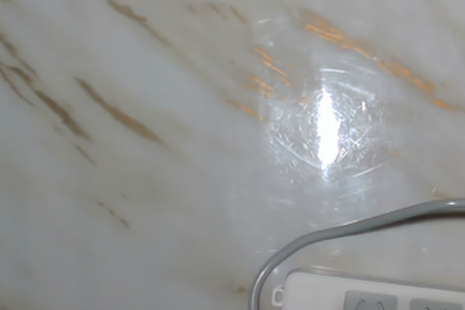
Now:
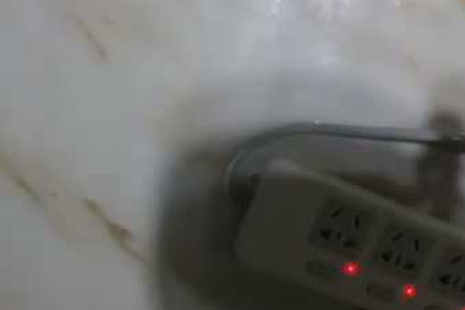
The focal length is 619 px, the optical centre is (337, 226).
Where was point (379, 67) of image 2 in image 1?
[364, 166]
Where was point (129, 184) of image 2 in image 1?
out of view
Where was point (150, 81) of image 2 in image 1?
[168, 235]
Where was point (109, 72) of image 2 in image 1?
[132, 237]
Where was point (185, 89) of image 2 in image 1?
[200, 233]
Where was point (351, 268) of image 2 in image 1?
out of view
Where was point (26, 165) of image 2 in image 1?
out of view
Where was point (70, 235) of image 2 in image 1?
out of view
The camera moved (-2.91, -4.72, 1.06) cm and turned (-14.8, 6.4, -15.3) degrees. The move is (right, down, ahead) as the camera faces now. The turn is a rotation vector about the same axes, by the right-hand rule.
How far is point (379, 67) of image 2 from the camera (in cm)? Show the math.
In image 1: (364, 166)
Lens distortion: small
Corrected for the turn = (364, 166) rotated by (14.8, -6.4, 15.3) degrees = (333, -1)
Parallax in y = -1 - 67 = -68 px
Pixels from centre = -1 - 226 = -227 px
Depth = (focal length * move down - pixels from centre * move ahead) / parallax = (619 * (-4.72) - (-227) * 1.06) / (-68) = (-2921.68 - (-240.62)) / (-68) = -2681.06 / (-68) = 39.4 cm
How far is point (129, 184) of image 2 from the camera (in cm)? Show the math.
In image 1: out of view, so can't triangulate
Depth by eye ~ 40.4 cm
